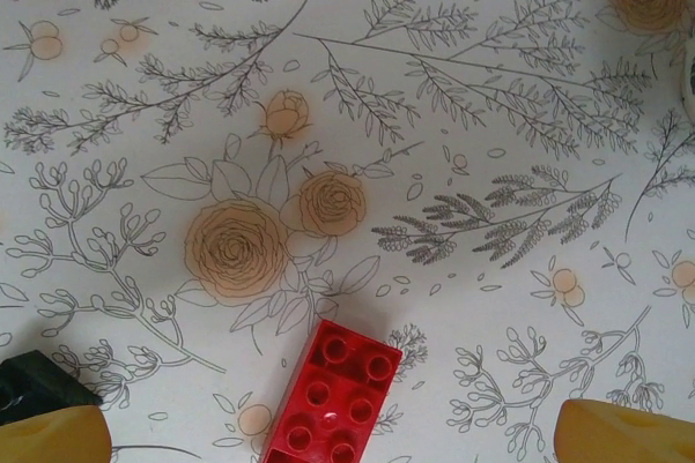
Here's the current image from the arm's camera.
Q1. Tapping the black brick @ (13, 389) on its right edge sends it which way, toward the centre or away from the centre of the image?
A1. Away from the centre.

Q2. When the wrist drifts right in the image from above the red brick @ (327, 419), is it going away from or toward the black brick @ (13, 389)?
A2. Away from.

